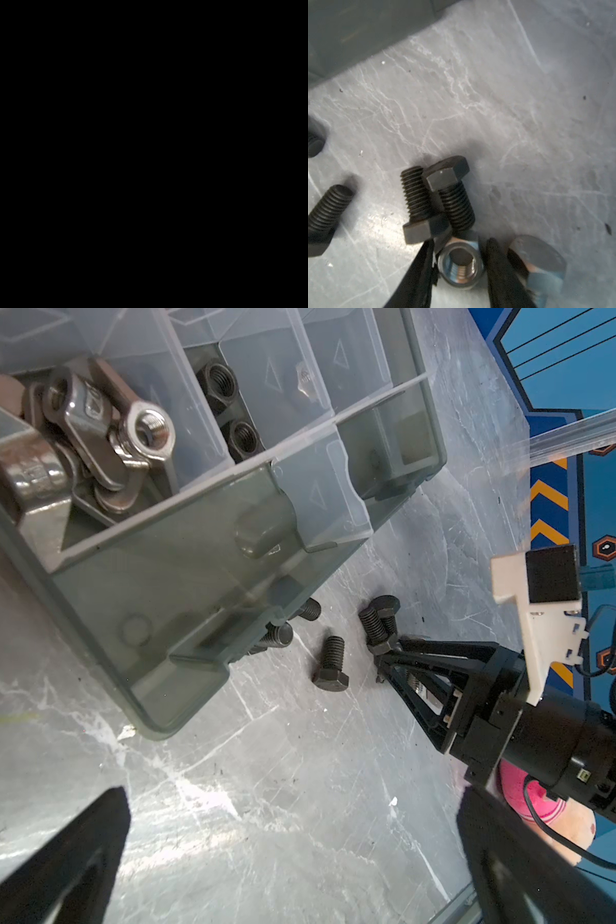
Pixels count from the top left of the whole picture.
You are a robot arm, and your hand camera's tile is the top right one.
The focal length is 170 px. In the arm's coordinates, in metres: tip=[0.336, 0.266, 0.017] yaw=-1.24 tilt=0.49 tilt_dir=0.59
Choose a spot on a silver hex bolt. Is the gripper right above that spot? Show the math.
Silver hex bolt: at (539, 267)
Spot straight below the gripper: (458, 247)
Offset right in the image ≈ 0.037 m
Offset up in the image ≈ 0.003 m
Image right, in the arm's axes = (cos(yaw), sin(yaw)) = (cos(-1.24), sin(-1.24)) = (0.325, -0.946)
Image up, in the arm's axes = (-sin(yaw), cos(yaw)) = (0.946, 0.325)
Move = offset right × image right + offset up × image up = 0.037 × (0.325, -0.946) + 0.003 × (0.946, 0.325) = (0.015, -0.034) m
New position = tip + move = (0.336, 0.266) + (0.015, -0.034) = (0.351, 0.232) m
Distance to move = √(0.015² + (-0.034)²) = 0.037 m
Lined up (within 0.02 m)? 0.037 ≥ 0.02, so no
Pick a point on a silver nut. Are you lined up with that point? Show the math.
Silver nut: at (460, 267)
Spot straight below the gripper: (458, 247)
Offset right in the image ≈ 0.002 m
Offset up in the image ≈ -0.008 m
Image right, in the arm's axes = (cos(yaw), sin(yaw)) = (cos(-1.24), sin(-1.24)) = (0.325, -0.946)
Image up, in the arm's axes = (-sin(yaw), cos(yaw)) = (0.946, 0.325)
Move = offset right × image right + offset up × image up = 0.002 × (0.325, -0.946) + (-0.008) × (0.946, 0.325) = (-0.007, -0.004) m
New position = tip + move = (0.336, 0.266) + (-0.007, -0.004) = (0.329, 0.262) m
Distance to move = √((-0.007)² + (-0.004)²) = 0.008 m
Lined up (within 0.02 m)? 0.008 < 0.02, so yes
